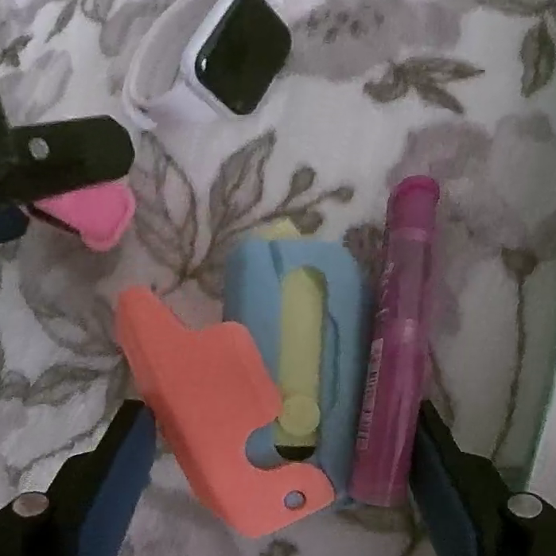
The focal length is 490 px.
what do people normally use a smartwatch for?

it's worn on the wrist to tell the time, get notifications and track activity.

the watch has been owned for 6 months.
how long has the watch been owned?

it's been owned for 6 months.

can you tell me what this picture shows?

a few colorful plastic items, a pinkish tube and a watch are lying on a floral fabric, with parts of a gripper at the edges.

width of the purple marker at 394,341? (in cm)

about 1.3 centimetres

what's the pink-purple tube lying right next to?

it's right beside the light blue plastic piece with the yellow-green strip.

